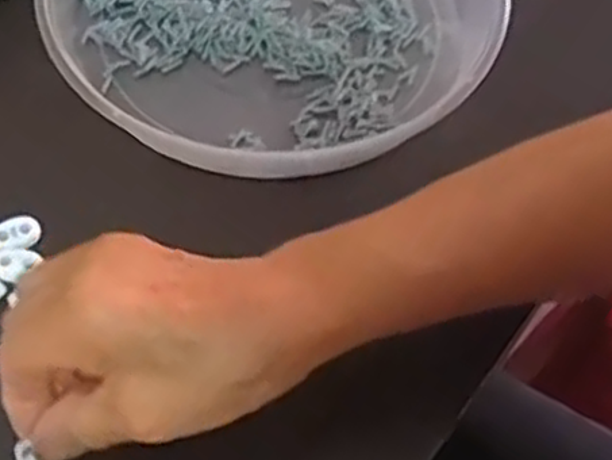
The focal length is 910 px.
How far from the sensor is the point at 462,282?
0.324m

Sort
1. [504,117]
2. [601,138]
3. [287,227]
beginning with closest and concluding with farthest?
[601,138] < [287,227] < [504,117]

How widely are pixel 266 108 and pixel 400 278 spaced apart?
169mm

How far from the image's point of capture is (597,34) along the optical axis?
0.899 metres

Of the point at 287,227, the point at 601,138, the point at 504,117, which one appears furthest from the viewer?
the point at 504,117

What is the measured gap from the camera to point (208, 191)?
0.431 meters

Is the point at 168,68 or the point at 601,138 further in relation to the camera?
the point at 168,68

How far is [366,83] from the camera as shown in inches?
18.35

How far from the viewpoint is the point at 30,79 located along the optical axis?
45.6cm

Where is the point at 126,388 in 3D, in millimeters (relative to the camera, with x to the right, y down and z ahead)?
(-60, 52, 300)

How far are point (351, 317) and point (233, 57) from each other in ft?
0.676

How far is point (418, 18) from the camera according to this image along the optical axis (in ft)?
1.610

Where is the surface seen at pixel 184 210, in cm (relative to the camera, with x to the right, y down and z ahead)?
(-5.9, -1.0, 43.0)

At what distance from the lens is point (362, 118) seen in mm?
452

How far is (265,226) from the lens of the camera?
17.29 inches

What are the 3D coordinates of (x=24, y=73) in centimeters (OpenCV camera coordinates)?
(-14.7, -8.1, 45.7)

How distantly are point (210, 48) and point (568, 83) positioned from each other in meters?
0.573

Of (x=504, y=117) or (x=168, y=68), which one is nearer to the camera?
(x=168, y=68)

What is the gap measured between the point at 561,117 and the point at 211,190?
0.636 meters

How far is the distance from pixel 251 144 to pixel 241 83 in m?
0.044

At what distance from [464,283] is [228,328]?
0.275 ft

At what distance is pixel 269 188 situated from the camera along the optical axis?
0.434 metres
